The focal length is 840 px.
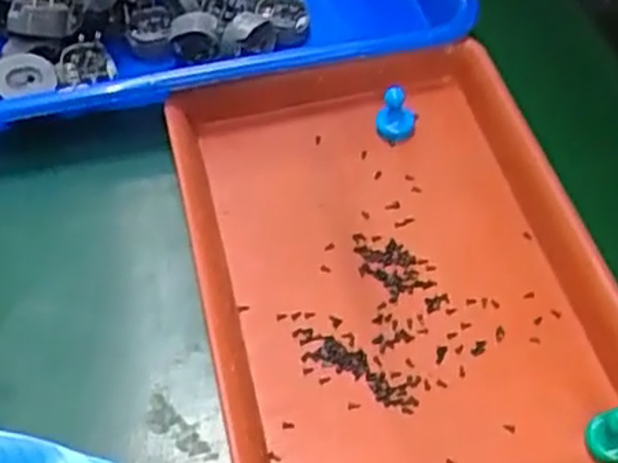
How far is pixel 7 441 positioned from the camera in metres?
0.251

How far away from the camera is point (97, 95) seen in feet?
1.329

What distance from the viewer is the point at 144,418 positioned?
1.043 ft

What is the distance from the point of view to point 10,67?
0.408 metres

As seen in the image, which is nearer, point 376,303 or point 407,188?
point 376,303

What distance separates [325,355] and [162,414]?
0.066m

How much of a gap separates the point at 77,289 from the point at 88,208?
0.046m

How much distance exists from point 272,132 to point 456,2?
112 millimetres

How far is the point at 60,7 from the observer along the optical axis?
432mm

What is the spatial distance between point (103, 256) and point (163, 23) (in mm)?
147

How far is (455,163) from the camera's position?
39.5cm

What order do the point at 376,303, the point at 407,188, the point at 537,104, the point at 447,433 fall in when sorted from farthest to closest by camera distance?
the point at 537,104, the point at 407,188, the point at 376,303, the point at 447,433

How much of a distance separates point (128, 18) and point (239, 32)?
70mm

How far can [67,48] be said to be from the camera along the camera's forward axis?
16.39 inches

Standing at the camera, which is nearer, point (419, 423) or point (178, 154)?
point (419, 423)

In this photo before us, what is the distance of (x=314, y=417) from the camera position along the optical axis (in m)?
0.316

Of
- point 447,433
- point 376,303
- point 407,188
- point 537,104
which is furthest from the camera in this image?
point 537,104

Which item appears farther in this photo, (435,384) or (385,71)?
(385,71)

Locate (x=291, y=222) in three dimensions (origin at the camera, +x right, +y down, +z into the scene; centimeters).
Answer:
(-0.8, -0.4, 37.7)

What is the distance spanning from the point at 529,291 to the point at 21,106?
241 millimetres

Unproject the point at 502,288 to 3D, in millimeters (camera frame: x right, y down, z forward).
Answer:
(80, 23, 346)

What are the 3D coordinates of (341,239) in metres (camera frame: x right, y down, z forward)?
(0.014, 0.003, 0.366)

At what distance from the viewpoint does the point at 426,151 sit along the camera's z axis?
1.326 ft
